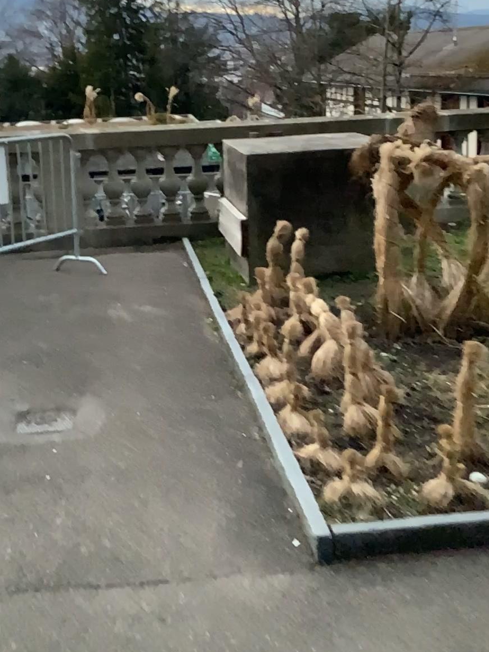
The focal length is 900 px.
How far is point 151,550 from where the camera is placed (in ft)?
9.81

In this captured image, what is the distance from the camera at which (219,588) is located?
9.07 feet

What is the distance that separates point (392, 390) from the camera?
397 centimetres

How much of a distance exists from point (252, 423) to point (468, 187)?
1755 mm

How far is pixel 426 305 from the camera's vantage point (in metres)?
4.90

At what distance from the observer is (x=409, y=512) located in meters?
3.03

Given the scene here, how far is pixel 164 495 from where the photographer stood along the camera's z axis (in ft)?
11.1

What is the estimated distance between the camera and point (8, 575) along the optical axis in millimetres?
2830

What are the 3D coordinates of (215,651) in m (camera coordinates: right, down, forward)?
(-0.08, 0.87, 2.47)

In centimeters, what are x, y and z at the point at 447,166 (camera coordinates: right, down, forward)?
(110, -87, 488)

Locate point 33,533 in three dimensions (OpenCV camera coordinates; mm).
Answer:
(-719, 706, 3093)

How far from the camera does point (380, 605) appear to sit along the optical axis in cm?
266

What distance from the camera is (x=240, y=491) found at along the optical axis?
3.41 m
